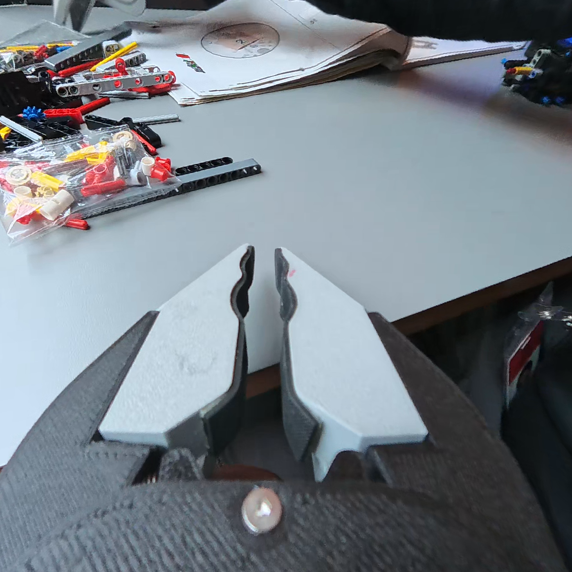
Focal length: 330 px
depth of the grey worktop at (362,193)
Answer in cm. Digits only.
22.7

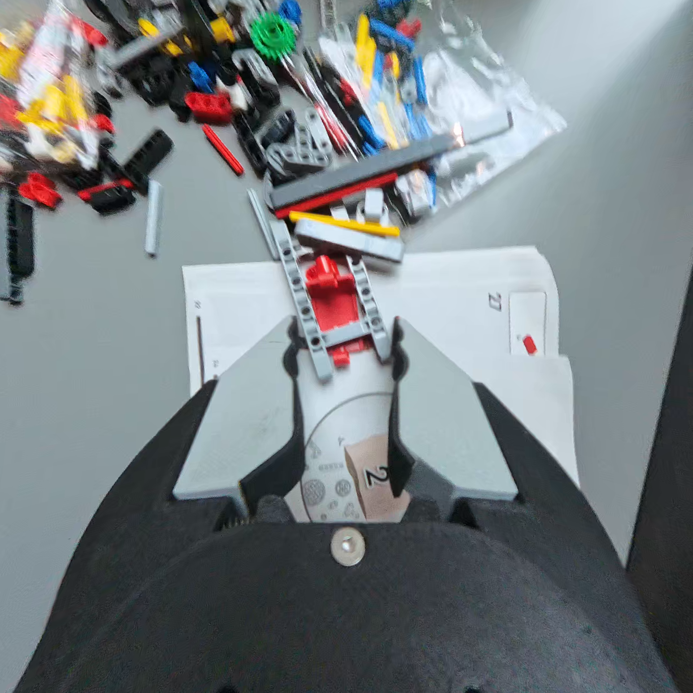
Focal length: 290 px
depth of pixel (514,405)
Answer in cm. Digits only.
15.1

